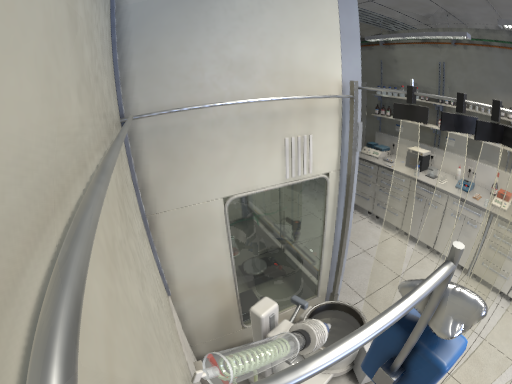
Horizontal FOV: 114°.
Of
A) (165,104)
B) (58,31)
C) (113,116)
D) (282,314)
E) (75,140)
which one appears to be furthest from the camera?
(282,314)

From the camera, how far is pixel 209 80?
2.109 ft

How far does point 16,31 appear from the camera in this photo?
0.07 meters

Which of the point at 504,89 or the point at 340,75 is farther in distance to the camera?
the point at 504,89

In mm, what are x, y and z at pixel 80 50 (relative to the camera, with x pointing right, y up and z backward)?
(-179, 144, -192)

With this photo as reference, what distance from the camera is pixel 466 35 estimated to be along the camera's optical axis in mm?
1675

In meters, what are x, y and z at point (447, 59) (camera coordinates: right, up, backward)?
(2.606, 1.803, -2.493)

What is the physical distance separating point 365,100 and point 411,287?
4668 millimetres

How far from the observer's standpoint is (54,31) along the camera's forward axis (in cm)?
11.5

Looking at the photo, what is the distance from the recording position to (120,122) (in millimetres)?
534

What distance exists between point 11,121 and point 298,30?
0.81 meters

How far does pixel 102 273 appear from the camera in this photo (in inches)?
6.66

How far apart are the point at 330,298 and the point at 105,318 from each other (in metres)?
1.23

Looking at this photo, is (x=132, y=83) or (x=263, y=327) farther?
(x=263, y=327)

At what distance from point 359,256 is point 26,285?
3304 mm

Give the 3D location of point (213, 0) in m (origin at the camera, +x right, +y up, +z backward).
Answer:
(-0.115, 0.519, -0.558)

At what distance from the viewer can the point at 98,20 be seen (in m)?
0.29

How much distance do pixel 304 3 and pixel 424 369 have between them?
92.9 centimetres

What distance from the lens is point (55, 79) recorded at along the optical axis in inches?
4.95

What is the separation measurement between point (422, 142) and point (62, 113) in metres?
4.20

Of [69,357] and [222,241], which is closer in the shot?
[69,357]

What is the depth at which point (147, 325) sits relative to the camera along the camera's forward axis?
273 mm

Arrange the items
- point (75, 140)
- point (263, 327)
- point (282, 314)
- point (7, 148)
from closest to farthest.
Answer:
point (7, 148)
point (75, 140)
point (263, 327)
point (282, 314)
